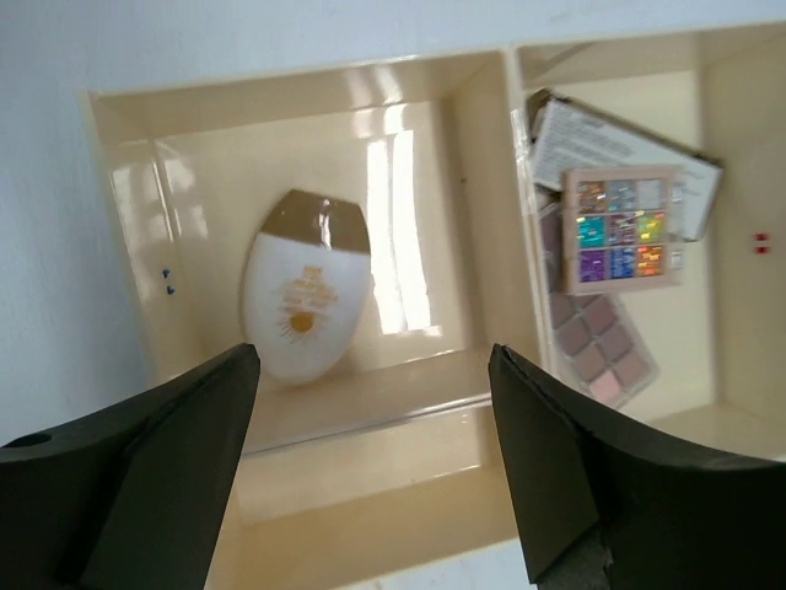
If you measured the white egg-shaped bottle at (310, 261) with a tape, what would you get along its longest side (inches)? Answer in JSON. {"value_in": 3.9}
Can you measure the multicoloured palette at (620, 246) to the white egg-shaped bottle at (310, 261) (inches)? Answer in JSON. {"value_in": 6.9}
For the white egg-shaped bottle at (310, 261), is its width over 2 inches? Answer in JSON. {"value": true}
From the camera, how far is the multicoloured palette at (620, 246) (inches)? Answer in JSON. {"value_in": 10.8}
